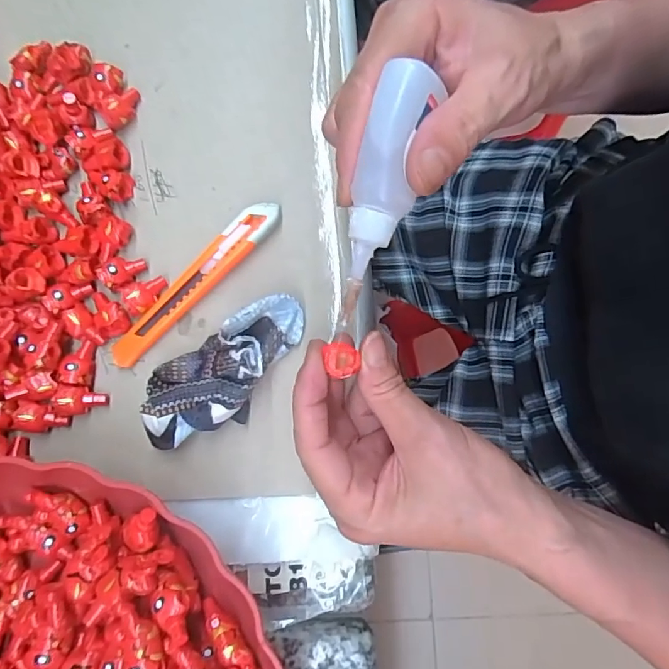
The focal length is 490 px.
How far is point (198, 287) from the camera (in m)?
0.262
